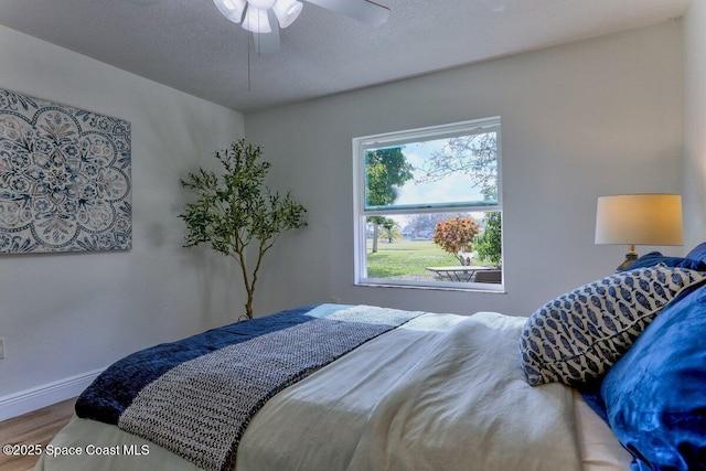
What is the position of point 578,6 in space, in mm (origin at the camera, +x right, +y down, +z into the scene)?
(1300, -1323, 2230)

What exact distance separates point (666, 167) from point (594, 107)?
58cm

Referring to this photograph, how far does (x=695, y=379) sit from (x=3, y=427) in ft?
10.4

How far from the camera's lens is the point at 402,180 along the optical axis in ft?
11.3

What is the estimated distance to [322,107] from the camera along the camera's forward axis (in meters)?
3.65

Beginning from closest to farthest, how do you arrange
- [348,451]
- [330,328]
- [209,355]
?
[348,451], [209,355], [330,328]

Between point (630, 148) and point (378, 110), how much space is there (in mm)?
1875

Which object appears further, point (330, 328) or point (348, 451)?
point (330, 328)

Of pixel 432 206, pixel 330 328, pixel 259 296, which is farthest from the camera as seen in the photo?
pixel 259 296

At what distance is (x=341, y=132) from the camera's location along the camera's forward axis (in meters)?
3.55

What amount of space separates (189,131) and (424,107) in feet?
6.97

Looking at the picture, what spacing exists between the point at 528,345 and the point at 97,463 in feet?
4.30

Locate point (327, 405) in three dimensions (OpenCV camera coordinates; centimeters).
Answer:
(-7, 45, 102)

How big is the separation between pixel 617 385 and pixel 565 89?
2435 millimetres

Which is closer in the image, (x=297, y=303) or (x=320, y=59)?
(x=320, y=59)

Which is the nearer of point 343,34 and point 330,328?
point 330,328

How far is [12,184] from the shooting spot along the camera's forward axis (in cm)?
239

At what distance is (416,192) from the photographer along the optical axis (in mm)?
3373

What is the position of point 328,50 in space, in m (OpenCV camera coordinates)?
(-0.17, -1.30, 2.72)

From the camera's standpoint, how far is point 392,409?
3.08ft

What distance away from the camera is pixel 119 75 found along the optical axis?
9.86ft

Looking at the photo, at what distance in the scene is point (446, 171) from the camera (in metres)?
3.25

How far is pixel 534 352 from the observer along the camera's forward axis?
3.48 feet
